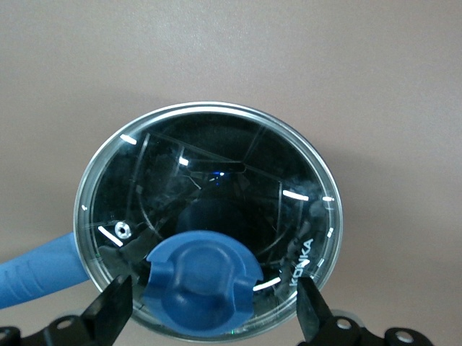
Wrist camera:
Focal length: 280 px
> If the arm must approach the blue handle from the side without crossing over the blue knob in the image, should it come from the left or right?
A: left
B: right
A
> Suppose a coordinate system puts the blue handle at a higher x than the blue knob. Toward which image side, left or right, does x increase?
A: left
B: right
A
